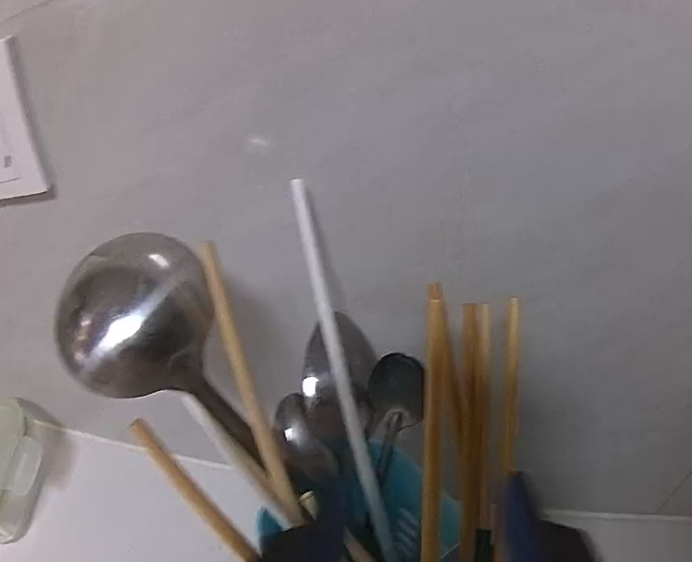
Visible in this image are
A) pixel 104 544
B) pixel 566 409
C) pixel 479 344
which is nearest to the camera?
pixel 479 344

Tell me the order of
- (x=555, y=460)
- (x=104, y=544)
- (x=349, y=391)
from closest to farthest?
(x=349, y=391)
(x=555, y=460)
(x=104, y=544)

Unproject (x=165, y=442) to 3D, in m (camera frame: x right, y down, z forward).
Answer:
(-0.149, 0.122, 0.369)

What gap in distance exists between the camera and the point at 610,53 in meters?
0.14

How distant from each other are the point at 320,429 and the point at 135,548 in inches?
8.69

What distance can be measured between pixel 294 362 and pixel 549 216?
15.3 cm

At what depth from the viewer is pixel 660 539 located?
27.9 centimetres

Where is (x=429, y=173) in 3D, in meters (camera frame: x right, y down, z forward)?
(0.031, -0.042, 0.187)

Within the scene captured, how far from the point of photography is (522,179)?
0.18 metres

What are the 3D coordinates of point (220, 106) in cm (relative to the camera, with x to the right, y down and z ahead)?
(-5.1, -7.1, 18.9)

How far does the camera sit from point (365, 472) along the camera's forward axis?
21.8 centimetres

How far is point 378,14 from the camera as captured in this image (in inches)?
6.09

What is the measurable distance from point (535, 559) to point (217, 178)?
0.616 ft

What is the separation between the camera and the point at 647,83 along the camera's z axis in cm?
14.1

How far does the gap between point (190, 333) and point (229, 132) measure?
0.08 meters

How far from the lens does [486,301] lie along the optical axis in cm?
21.7

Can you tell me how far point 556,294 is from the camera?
0.20m

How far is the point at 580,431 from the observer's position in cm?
25.5

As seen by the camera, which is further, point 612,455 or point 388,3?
point 612,455

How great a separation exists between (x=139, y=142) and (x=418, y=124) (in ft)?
0.40

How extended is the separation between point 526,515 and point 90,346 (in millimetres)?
151

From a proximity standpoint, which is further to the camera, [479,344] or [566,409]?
[566,409]

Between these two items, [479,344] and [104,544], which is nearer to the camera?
[479,344]
